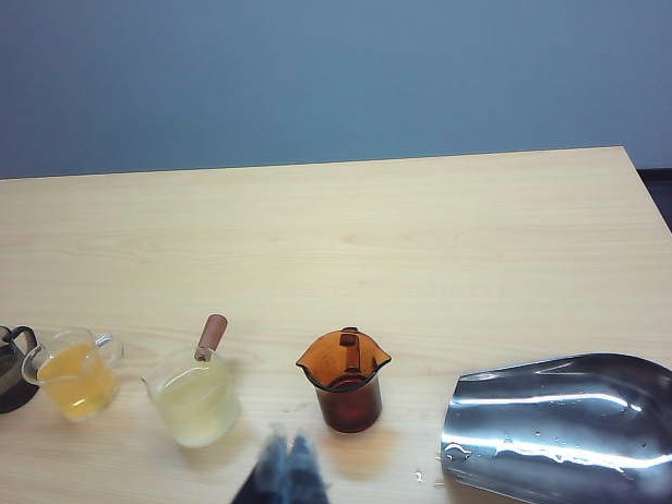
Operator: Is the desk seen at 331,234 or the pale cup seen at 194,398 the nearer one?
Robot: The pale cup, by the look of it.
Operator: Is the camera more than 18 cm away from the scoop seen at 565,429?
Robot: Yep.
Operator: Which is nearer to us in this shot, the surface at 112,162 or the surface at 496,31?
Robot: The surface at 496,31 is in front.
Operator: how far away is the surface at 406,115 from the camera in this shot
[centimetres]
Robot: 75.2 cm or so.
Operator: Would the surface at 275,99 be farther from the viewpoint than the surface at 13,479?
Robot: Yep.
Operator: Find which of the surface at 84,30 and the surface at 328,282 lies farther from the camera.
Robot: It would be the surface at 84,30.
